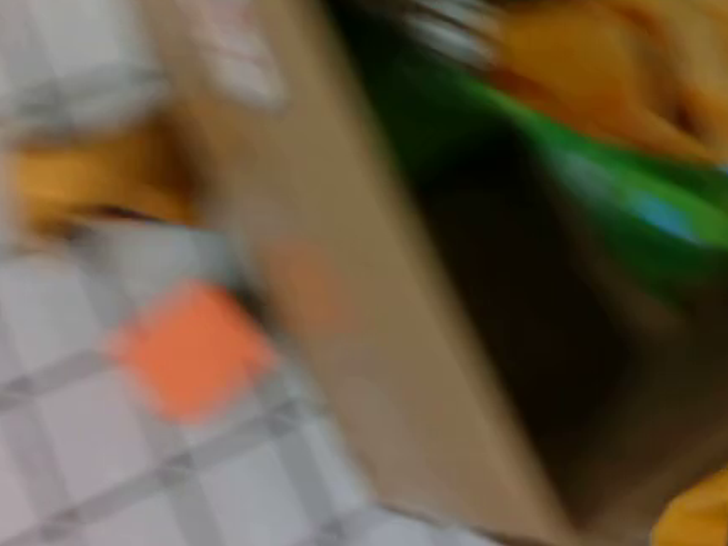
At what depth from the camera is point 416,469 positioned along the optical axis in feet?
0.996

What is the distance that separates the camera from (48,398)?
0.356 m

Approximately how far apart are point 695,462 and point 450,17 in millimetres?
129

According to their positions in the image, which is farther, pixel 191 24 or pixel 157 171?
pixel 157 171

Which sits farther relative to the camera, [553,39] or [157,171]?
[157,171]

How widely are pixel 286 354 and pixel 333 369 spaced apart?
5.4 centimetres

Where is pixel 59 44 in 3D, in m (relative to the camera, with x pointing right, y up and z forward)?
(-0.109, 0.082, 0.375)

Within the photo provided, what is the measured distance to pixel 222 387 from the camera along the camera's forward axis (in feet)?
1.133

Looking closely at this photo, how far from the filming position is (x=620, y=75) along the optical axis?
262mm

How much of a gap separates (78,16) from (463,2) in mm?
179

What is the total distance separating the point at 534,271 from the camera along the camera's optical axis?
408mm

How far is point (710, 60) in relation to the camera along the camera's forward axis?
0.246 meters

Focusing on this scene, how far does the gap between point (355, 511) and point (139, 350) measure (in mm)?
105

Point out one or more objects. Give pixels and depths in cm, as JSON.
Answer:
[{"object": "yellow snack", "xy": [713, 538], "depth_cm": 12.4}]

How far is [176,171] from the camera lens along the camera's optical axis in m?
0.367

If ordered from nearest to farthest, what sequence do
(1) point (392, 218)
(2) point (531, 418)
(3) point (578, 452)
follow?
(1) point (392, 218) < (3) point (578, 452) < (2) point (531, 418)

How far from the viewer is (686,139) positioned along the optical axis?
28.0 cm

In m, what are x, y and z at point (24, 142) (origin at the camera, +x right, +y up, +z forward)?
(-0.117, 0.045, 0.360)
